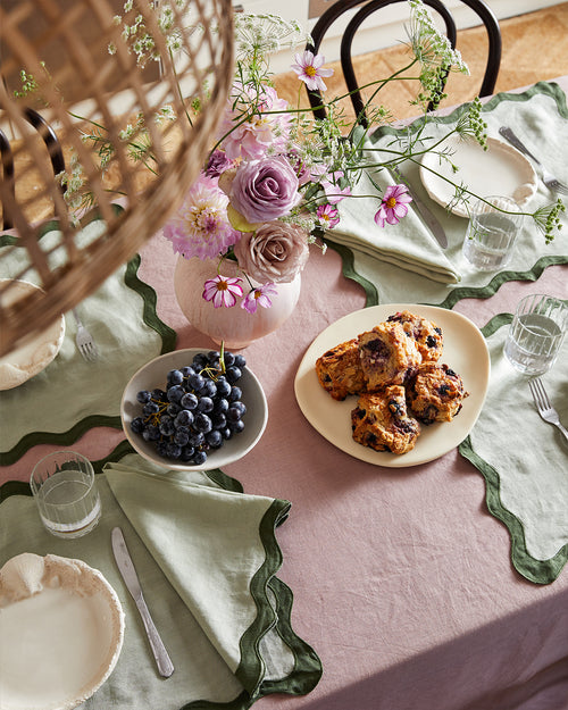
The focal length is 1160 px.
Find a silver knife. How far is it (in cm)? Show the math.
Position in the image: (140, 602)
Edges: (113, 528), (168, 677)
Size in pixels = sqrt((168 - 113)^2 + (677 - 528)^2) = 159 px
Real size ≈ 18.4 cm
Distance = focal length * real size / size in pixels = 1160 * 18.4 / 159 = 134.2 cm
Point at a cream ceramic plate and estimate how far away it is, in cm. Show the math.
Position in the image: (431, 435)
Edges: (299, 403), (487, 367)
Size in pixels = sqrt((487 - 299)^2 + (403 - 367)^2) = 191 px
Real size ≈ 24.9 cm
Distance = focal length * real size / size in pixels = 1160 * 24.9 / 191 = 151.2 cm
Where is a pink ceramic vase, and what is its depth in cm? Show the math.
Position in the image: (228, 317)
Edges: (174, 286), (283, 322)
Size in pixels = sqrt((283 - 174)^2 + (322 - 286)^2) = 115 px
Real size ≈ 14.3 cm
Distance = focal length * real size / size in pixels = 1160 * 14.3 / 115 = 144.2 cm
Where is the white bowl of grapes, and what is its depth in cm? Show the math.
Position in the image: (194, 409)
Edges: (120, 416), (266, 402)
Size in pixels = sqrt((266 - 120)^2 + (416 - 402)^2) = 147 px
Real size ≈ 17.6 cm
Distance = focal length * real size / size in pixels = 1160 * 17.6 / 147 = 138.9 cm
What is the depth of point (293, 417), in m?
1.49
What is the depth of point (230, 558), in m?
1.36
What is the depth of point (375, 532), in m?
1.40
